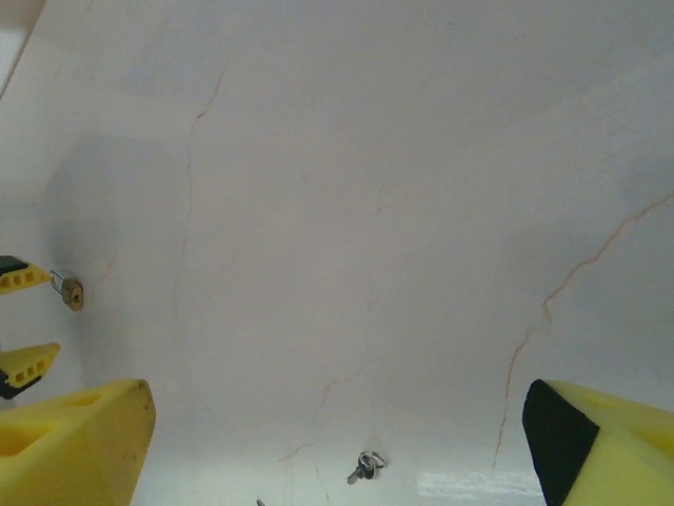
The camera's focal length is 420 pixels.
camera to the spot at (496, 279) distance pls
[millimeters] Number only.
189
Checking: how far is the spot at (479, 240) from the spot at (68, 302), in millimeters? Number only.
464
is the spot at (659, 333) more distant from the lens than the spot at (577, 405)
Answer yes or no.
yes
need distance the spot at (577, 405) to the spot at (579, 45)
[millimeters] Number only.
145
Would you say the spot at (68, 302) or the spot at (579, 45) is farther from the camera?
spot at (68, 302)
